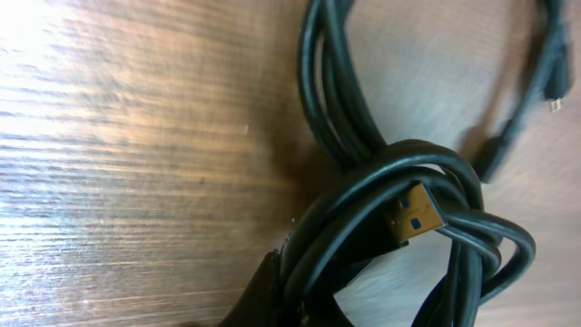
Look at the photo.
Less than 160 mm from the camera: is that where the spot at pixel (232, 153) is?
Yes
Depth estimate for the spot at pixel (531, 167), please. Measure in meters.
0.150 m
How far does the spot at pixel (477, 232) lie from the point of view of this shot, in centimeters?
10.0 cm
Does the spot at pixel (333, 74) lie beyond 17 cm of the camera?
No
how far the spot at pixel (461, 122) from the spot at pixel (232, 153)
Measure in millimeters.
95 mm
